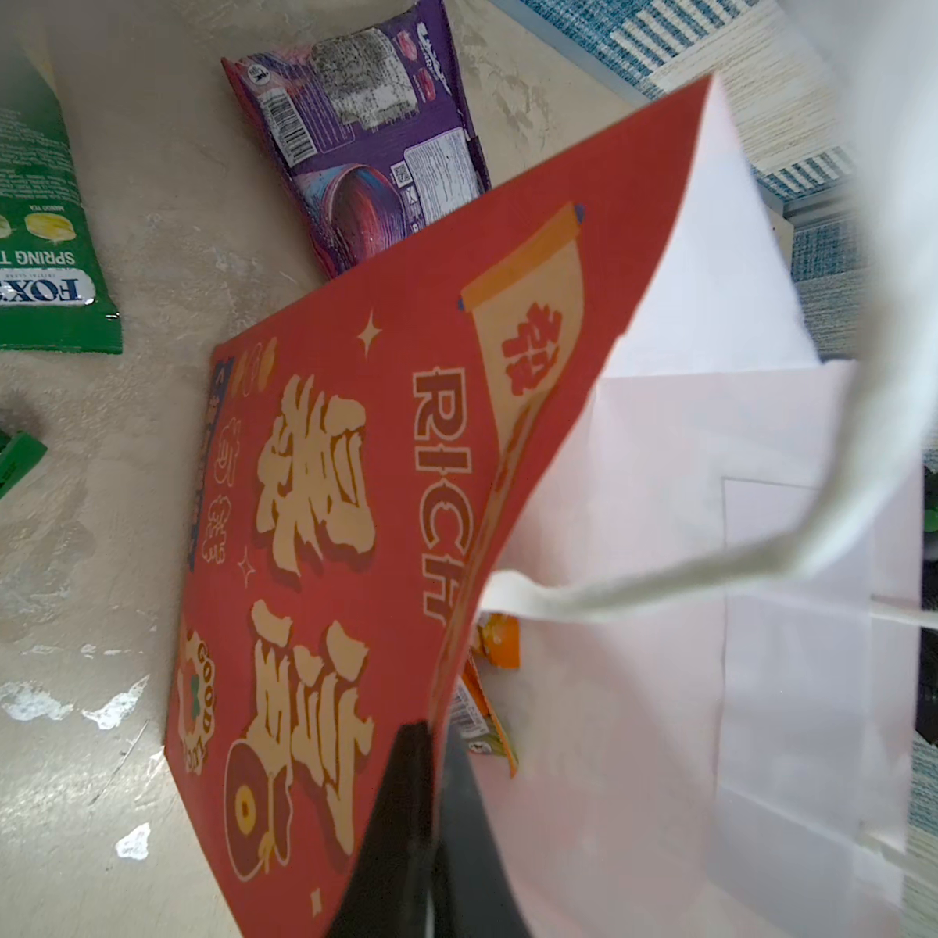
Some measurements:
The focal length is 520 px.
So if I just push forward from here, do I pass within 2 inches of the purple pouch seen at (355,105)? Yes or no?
No.
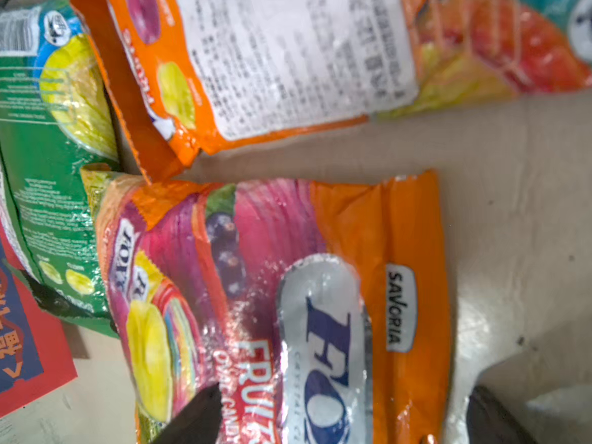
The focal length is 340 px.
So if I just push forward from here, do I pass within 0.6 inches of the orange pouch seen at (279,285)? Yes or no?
No.
